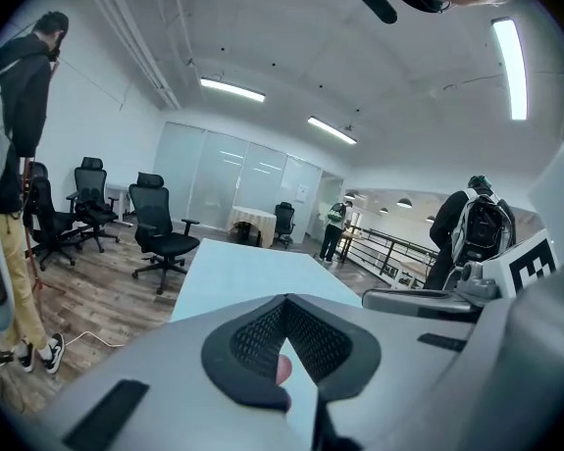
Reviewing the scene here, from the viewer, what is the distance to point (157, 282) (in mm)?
1196

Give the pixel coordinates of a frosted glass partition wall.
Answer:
[231,182]

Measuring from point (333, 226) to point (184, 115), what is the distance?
4.289 metres

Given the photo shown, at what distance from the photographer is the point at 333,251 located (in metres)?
3.174

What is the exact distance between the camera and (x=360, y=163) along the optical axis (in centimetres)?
396.9

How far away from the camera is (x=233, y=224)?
9.194 ft

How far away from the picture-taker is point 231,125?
307.5 centimetres

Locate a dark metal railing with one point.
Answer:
(388,246)

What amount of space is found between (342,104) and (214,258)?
3933 mm

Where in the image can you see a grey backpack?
[471, 227]

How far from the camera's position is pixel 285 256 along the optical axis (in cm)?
98.8

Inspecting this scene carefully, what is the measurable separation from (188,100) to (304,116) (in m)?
2.939

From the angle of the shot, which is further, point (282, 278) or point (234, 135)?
point (234, 135)

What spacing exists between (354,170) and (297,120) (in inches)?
88.48

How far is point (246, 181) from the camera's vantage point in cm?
351.0

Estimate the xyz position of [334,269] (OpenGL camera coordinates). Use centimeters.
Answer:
(110.7, -91.3, -294.2)

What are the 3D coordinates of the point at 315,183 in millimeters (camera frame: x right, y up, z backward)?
(959, 1201, -4128)

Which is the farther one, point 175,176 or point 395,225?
point 395,225

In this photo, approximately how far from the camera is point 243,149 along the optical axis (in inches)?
130.34

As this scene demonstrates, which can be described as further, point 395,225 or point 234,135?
point 395,225
